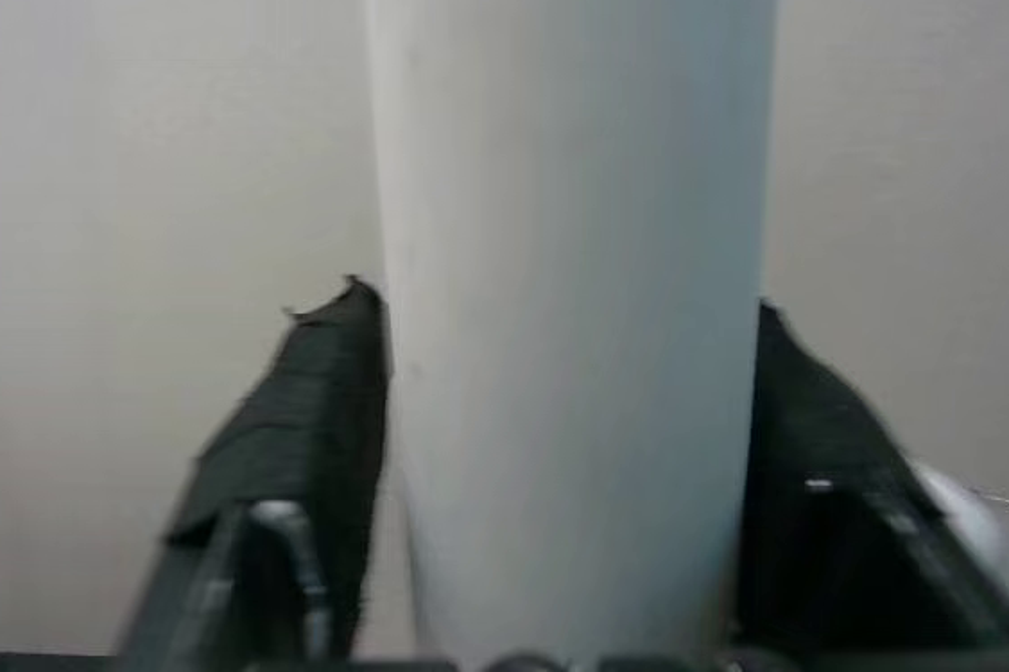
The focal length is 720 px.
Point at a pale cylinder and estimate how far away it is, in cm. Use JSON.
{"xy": [594, 447], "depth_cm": 6.0}
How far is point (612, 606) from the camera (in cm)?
6.5
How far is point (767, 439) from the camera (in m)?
0.07
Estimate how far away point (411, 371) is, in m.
0.07
